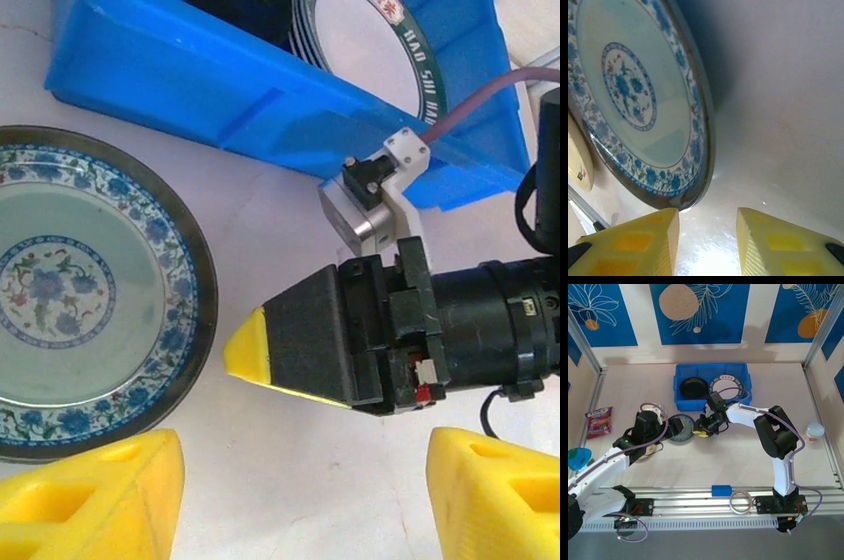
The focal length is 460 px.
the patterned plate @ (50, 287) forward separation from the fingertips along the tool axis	11.9 cm
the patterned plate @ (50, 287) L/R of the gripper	Left
